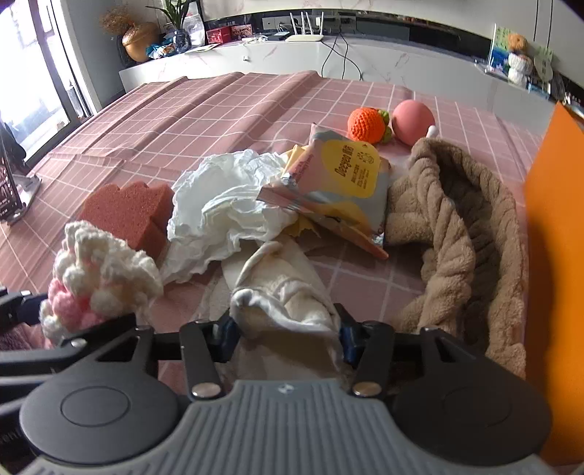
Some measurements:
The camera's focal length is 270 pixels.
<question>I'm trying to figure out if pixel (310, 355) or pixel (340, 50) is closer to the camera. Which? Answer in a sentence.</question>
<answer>It's pixel (310, 355).</answer>
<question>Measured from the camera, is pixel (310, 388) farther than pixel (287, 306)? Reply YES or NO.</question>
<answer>NO</answer>
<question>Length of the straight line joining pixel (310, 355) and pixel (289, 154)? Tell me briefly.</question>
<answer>Straight line: 17.5 cm.</answer>
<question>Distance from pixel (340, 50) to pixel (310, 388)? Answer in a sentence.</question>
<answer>I'd say 150.0 cm.</answer>
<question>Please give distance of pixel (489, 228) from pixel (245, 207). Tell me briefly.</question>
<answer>About 16.7 cm.</answer>
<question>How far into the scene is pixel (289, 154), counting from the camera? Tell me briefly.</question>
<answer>Close to 23.0 cm.</answer>
